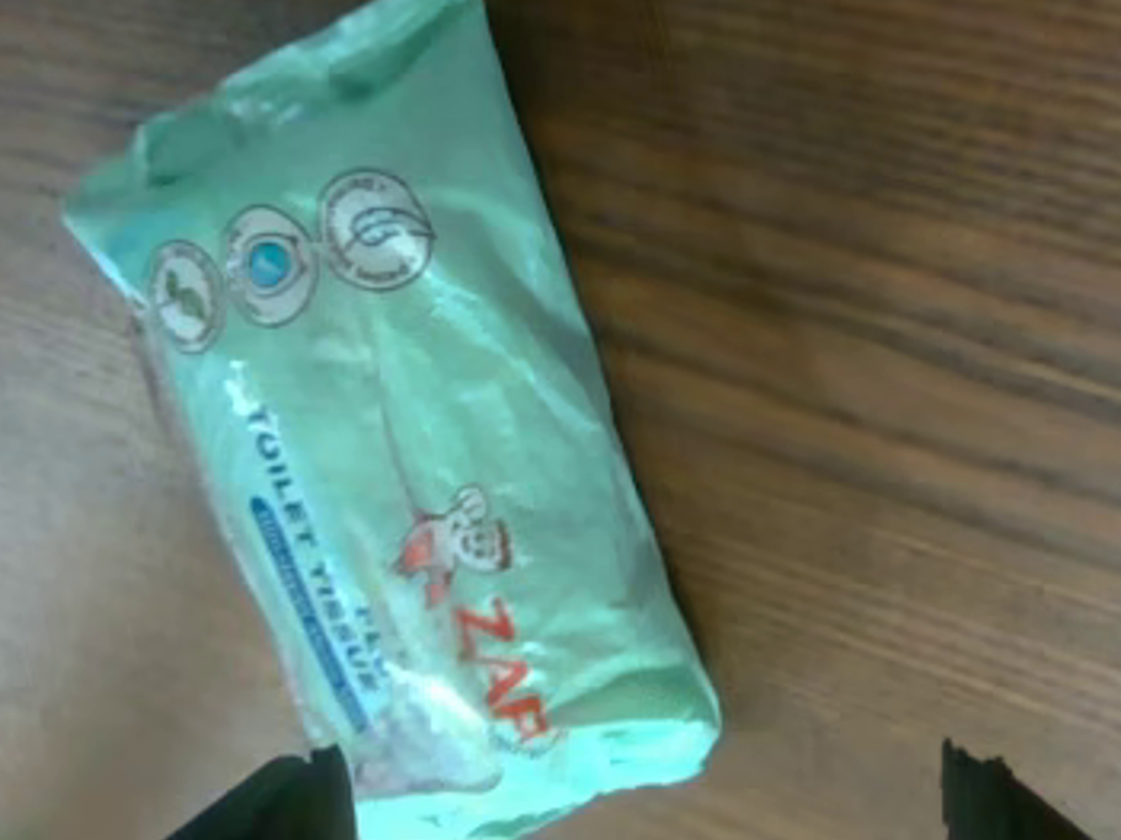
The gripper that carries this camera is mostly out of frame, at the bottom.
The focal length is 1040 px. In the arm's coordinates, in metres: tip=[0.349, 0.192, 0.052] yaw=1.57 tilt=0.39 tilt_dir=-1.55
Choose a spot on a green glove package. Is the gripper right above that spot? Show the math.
Green glove package: at (311, 221)
Going straight down, the gripper lands at: (790, 527)
Gap right in the picture ~ -0.053 m
Gap up in the picture ~ 0.044 m
Picture right, in the arm's axes = (cos(yaw), sin(yaw)) = (cos(1.57), sin(1.57)) = (0.001, 1.000)
Picture up, in the arm's axes = (-sin(yaw), cos(yaw)) = (-1.000, 0.001)
Move = gap right * picture right + gap up * picture up = -0.053 * (0.001, 1.000) + 0.044 * (-1.000, 0.001) = (-0.044, -0.053) m
New position = tip + move = (0.349, 0.192) + (-0.044, -0.053) = (0.305, 0.139) m
Length of the move = sqrt((-0.044)**2 + (-0.053)**2) = 0.069 m
Lined up (within 0.02 m)? 0.069 >= 0.02, so no
